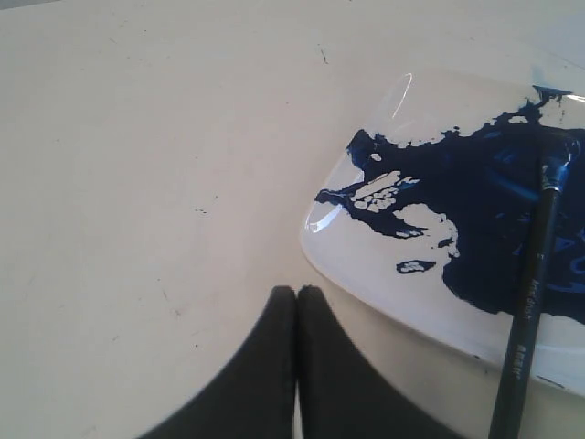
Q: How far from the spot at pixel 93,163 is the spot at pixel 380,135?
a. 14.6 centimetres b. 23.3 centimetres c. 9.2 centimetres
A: b
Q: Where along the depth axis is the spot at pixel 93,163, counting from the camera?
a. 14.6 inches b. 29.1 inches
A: a
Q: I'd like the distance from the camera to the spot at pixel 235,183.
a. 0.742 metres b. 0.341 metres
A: b
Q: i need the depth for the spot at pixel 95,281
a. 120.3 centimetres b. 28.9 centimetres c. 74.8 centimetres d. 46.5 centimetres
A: b
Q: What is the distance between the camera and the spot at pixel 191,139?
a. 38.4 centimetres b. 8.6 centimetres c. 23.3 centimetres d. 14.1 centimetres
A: a
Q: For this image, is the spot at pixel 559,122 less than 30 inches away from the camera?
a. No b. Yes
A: b
